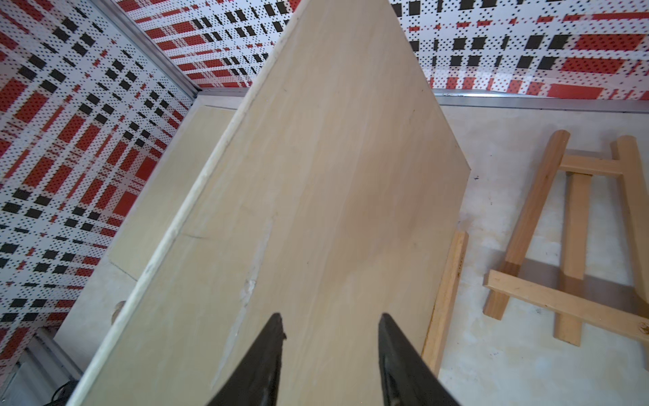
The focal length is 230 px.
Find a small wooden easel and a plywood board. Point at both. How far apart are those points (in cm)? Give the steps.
Small wooden easel: pixel (578, 310), depth ≈ 25.0 cm
Plywood board: pixel (314, 231), depth ≈ 15.7 cm
Offset in the image plane ≈ 30.1 cm
Depth offset = 25.0 − 15.7 = 9.3 cm
Distance = √(offset in the image plane² + depth offset²) = √(30.1² + 9.3²) = 31.5 cm
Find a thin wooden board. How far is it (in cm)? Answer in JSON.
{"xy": [145, 226], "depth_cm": 58.6}
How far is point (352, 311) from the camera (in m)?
0.188
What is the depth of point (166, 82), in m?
0.731
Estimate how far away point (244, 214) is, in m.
0.125
